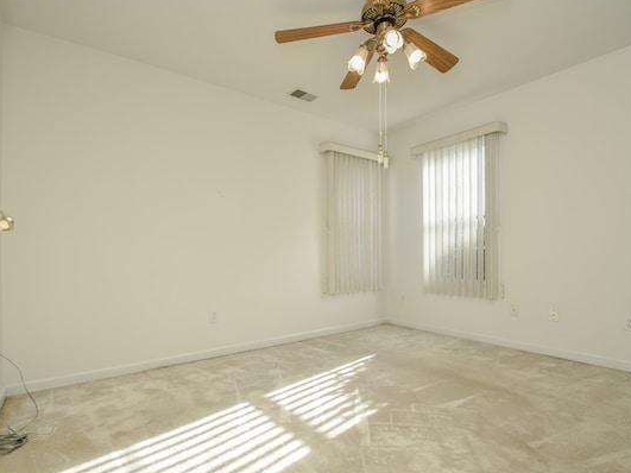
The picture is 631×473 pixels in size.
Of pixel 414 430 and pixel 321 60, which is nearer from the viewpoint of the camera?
pixel 414 430

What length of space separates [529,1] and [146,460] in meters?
3.52

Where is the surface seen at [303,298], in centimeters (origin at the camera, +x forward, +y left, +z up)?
(409, 14, -73)

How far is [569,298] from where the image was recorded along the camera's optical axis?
317 centimetres

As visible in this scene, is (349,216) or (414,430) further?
(349,216)

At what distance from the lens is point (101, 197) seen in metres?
2.88

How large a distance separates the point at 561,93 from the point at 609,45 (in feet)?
1.51

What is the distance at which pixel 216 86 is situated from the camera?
351cm

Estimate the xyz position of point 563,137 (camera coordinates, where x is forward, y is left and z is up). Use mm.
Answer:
(3232, -2281, 908)

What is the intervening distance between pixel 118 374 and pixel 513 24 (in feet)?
13.3

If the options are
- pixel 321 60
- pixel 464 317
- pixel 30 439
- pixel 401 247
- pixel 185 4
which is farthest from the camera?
pixel 401 247

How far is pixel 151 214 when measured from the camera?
10.2ft

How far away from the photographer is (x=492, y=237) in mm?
3662

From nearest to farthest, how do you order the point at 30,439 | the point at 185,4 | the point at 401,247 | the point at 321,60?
the point at 30,439 → the point at 185,4 → the point at 321,60 → the point at 401,247

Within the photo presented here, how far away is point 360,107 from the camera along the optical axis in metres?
4.10

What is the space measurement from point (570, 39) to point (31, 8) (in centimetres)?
394

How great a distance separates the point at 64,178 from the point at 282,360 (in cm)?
230

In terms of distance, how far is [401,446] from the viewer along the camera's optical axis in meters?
1.74

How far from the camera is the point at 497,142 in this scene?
3693 mm

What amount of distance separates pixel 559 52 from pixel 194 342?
4053 millimetres

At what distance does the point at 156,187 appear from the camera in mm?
3136

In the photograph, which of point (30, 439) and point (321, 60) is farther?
point (321, 60)

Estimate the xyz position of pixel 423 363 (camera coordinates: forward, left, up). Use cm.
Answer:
(309, -95, -112)
